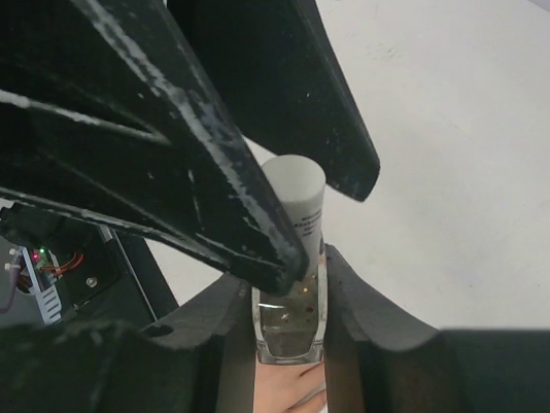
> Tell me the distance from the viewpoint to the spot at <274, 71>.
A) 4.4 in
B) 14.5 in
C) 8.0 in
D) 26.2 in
A
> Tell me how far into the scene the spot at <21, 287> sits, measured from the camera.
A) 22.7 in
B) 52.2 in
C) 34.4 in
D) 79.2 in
A
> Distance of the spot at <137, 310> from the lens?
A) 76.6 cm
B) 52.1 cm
B
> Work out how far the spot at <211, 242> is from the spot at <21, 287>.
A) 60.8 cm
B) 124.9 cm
A
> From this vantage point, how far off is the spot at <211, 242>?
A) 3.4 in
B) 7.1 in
A
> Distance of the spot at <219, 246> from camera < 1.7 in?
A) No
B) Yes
A
